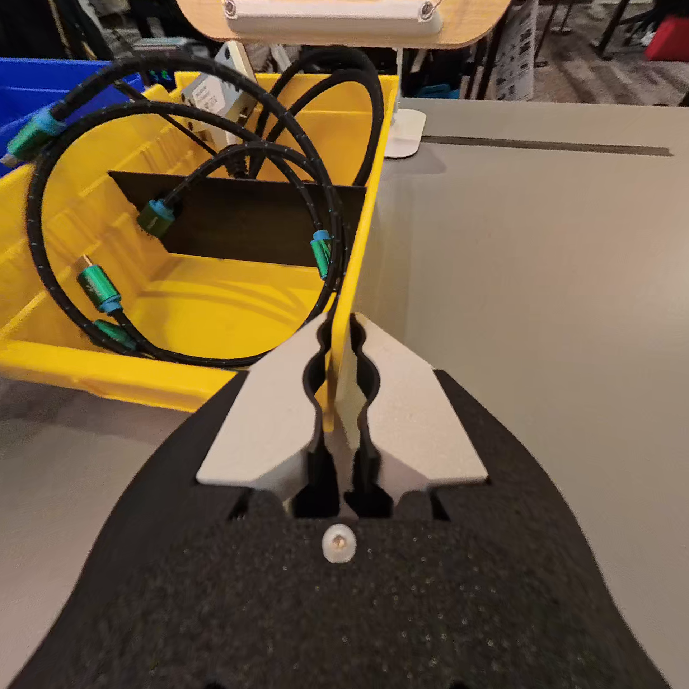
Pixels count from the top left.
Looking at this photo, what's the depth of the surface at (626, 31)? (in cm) The distance from the camera to the surface at (626, 31) is 321.6 cm.
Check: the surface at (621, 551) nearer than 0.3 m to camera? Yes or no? Yes
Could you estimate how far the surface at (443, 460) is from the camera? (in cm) In this image, the depth of the surface at (443, 460) is roughly 6.7 cm.
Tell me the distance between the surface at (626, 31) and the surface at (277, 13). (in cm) A straight line from the surface at (626, 31) to the surface at (277, 13) would be 538.0 cm long.
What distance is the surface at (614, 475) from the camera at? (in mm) Seen from the camera, the surface at (614, 475) lies at a depth of 163 mm.
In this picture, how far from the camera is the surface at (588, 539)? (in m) Along the camera's viewing axis, the surface at (588, 539) is 0.147 m out.
